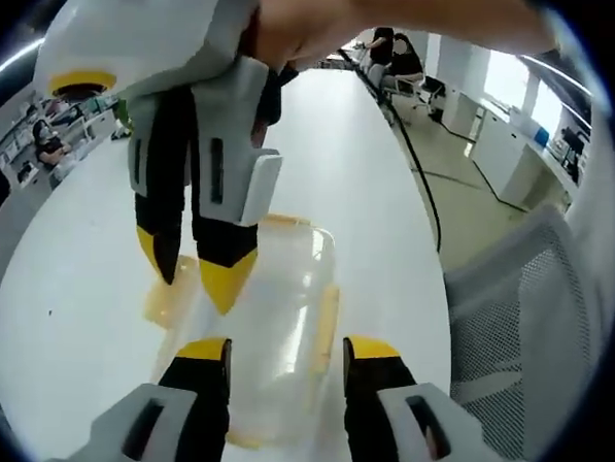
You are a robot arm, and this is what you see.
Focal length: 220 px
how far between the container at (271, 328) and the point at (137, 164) 17.9 cm
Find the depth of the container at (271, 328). 19.6 cm
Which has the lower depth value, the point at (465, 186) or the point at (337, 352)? the point at (337, 352)
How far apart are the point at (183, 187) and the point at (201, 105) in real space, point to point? 6.2 cm
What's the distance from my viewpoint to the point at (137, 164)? 8.9 cm
